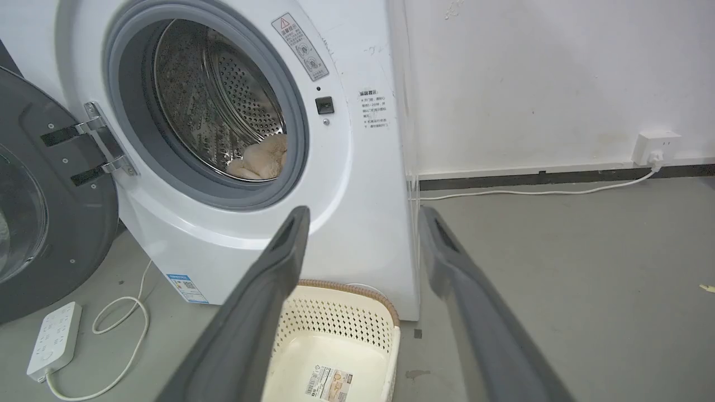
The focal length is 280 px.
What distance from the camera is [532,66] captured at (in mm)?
702

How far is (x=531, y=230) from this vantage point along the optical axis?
2.468 feet

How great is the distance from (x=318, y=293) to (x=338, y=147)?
1.008ft

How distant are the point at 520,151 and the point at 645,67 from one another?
0.337 m

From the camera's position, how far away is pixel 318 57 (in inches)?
13.60

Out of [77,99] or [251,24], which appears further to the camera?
[77,99]

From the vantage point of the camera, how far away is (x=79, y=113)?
1.526 feet

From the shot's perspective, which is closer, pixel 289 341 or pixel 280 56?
pixel 280 56

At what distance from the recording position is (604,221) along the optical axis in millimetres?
720

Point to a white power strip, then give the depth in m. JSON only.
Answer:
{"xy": [53, 340], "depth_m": 0.722}

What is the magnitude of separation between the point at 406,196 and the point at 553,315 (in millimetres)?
439

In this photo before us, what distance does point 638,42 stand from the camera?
24.54 inches

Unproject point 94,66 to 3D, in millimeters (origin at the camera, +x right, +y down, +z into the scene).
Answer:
(-417, -244, 421)

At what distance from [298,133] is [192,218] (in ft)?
1.079

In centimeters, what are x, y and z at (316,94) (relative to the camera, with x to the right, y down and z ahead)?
(-5.4, -17.0, 37.4)

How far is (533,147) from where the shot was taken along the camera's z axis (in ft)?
2.647

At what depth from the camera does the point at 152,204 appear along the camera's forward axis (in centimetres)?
56.5
